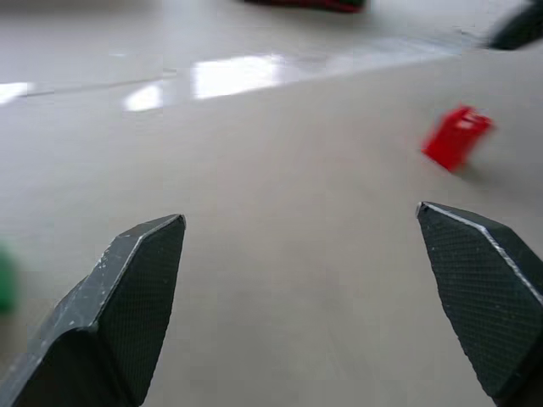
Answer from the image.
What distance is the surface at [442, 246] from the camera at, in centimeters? About 8.9 centimeters
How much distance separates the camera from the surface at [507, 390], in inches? About 2.5 inches
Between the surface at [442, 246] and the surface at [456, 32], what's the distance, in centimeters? About 54.9 centimeters
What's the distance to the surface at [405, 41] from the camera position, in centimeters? About 45.2 centimeters
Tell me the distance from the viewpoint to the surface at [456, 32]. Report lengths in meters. About 0.503 meters
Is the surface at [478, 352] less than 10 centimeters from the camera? Yes
